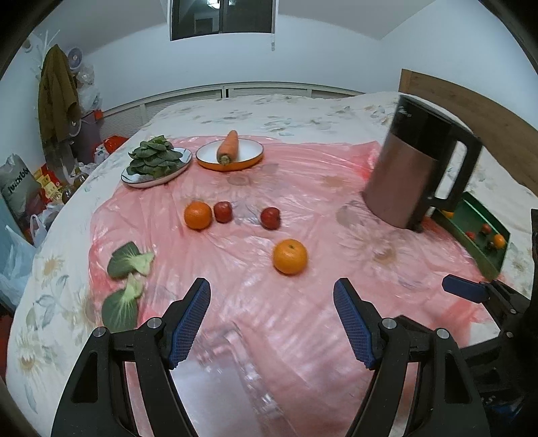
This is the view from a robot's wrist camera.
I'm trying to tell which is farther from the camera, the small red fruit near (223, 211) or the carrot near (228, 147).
carrot

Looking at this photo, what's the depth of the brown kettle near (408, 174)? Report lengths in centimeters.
28.8

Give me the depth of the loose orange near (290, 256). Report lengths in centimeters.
24.1

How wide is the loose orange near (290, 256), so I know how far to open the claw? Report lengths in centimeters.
4.4

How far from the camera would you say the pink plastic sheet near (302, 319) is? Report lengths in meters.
0.203

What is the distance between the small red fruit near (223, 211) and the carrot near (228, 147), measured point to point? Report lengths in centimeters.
20.2

